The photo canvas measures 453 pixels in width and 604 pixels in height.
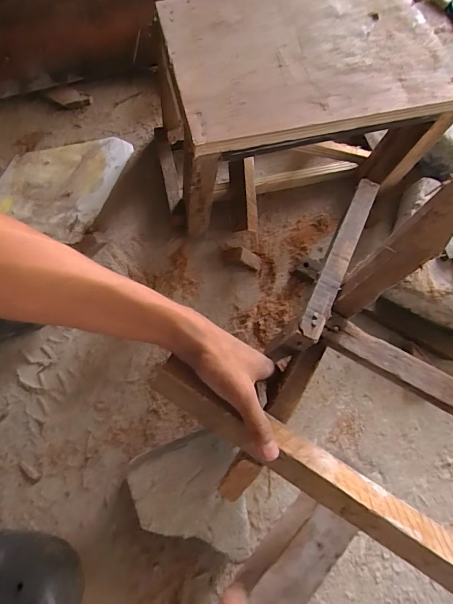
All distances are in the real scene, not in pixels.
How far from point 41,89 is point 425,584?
0.890 meters

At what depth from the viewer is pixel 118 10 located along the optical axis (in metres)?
0.584

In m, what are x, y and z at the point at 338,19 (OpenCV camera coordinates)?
(0.139, -0.354, 0.454)

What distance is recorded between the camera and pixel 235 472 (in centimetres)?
38.4

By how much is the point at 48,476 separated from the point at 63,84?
0.616 m

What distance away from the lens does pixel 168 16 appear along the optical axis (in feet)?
1.404

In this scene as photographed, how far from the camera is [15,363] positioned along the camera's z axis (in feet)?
1.622

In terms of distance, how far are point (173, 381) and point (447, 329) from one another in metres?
0.418

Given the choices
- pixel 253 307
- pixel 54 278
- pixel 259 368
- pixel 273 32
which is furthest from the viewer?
pixel 253 307

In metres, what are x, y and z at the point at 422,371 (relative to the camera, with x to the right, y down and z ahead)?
(0.184, 0.063, 0.389)

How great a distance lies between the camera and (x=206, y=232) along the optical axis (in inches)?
23.40

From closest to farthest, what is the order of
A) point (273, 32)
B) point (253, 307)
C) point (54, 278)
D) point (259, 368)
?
point (54, 278) → point (259, 368) → point (273, 32) → point (253, 307)

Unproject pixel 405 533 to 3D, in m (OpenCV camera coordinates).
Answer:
(0.146, 0.190, 0.356)

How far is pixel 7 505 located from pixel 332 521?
368 mm

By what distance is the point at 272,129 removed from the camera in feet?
1.290

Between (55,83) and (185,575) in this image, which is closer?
(185,575)

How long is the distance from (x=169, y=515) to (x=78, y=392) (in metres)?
0.191

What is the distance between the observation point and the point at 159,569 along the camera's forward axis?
0.461 metres

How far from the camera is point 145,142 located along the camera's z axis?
629 millimetres

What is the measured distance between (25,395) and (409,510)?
444 millimetres

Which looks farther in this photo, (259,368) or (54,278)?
(259,368)

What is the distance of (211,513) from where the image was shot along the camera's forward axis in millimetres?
418

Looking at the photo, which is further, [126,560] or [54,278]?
[126,560]
